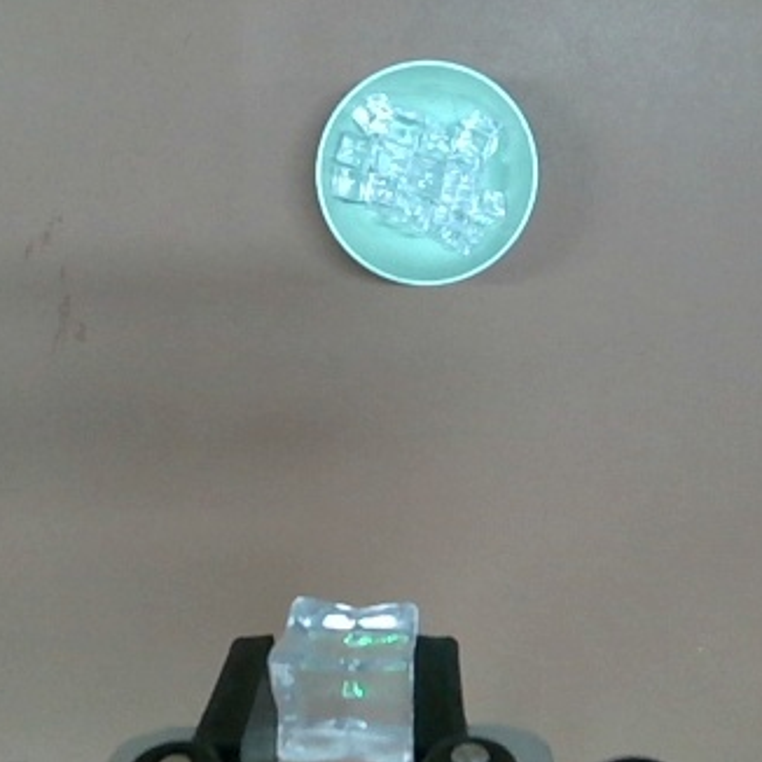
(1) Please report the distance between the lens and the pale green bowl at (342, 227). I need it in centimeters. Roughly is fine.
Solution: around 57 centimeters
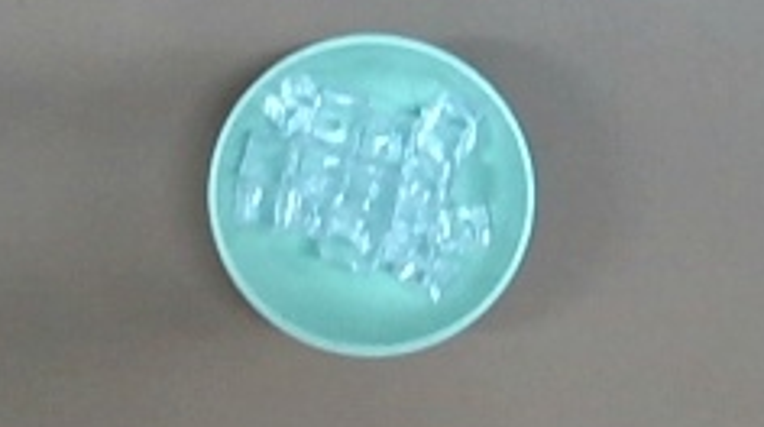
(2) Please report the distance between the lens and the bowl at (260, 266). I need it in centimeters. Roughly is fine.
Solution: around 54 centimeters
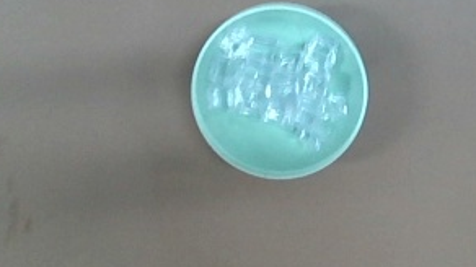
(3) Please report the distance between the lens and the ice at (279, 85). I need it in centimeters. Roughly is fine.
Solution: around 51 centimeters
